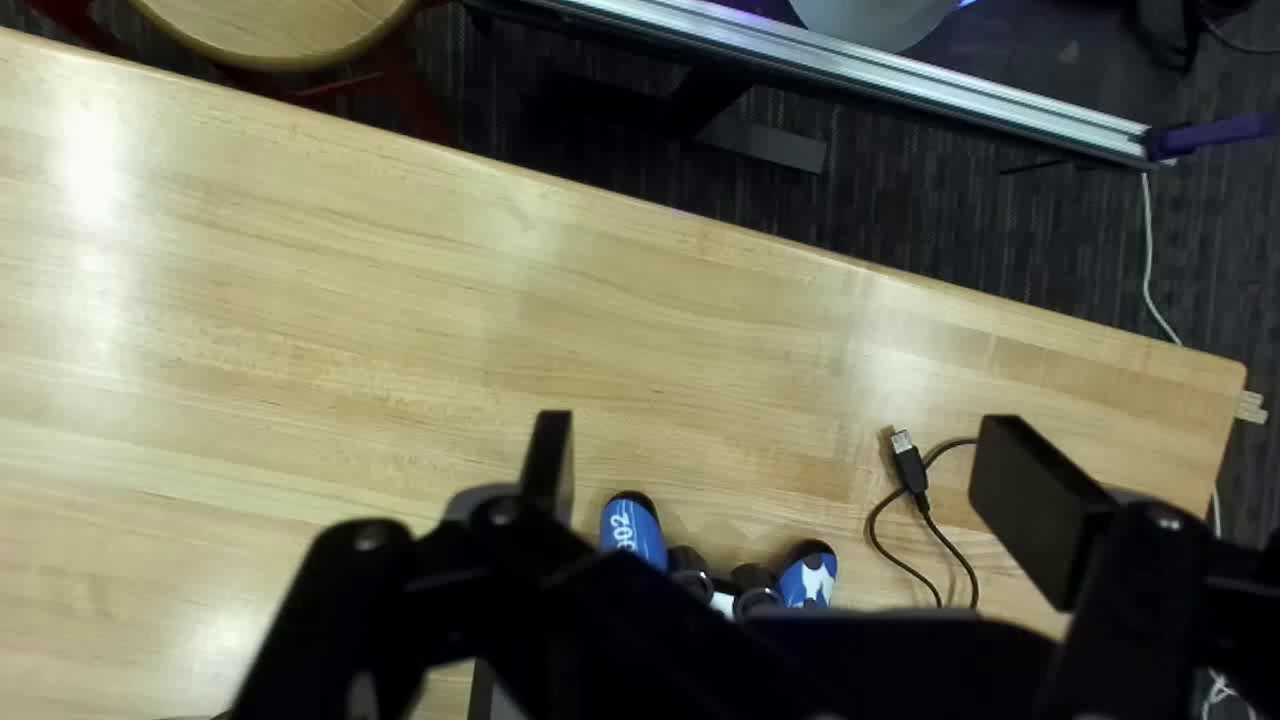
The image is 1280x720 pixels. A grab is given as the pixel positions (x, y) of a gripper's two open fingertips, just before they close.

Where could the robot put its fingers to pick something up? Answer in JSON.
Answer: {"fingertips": [[885, 490], [933, 470]]}

